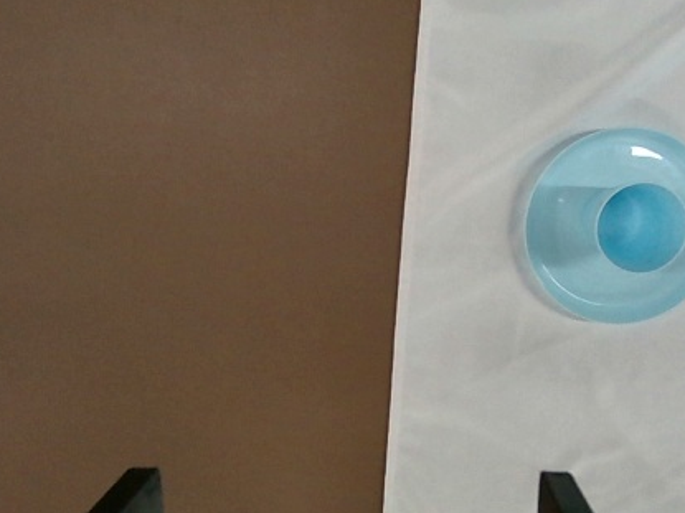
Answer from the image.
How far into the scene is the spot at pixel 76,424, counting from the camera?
68.2 centimetres
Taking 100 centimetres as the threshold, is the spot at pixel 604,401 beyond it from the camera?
no
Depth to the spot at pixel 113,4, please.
60.7 centimetres
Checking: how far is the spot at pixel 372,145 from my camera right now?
60.5 centimetres
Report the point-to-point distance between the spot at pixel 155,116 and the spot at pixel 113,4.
10.7 centimetres
